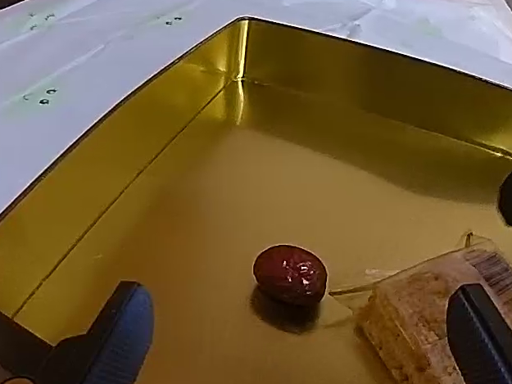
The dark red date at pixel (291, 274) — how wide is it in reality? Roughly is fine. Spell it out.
Three centimetres
